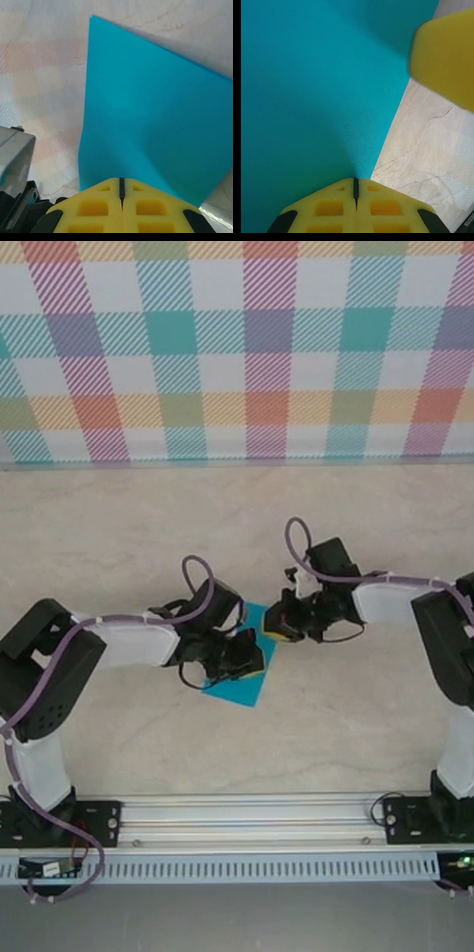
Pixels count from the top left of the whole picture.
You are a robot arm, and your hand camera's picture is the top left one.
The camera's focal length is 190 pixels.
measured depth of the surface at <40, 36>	17 cm
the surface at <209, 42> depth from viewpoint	6 cm
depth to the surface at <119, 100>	11 cm
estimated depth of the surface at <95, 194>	7 cm
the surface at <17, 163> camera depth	10 cm
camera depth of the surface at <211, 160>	8 cm
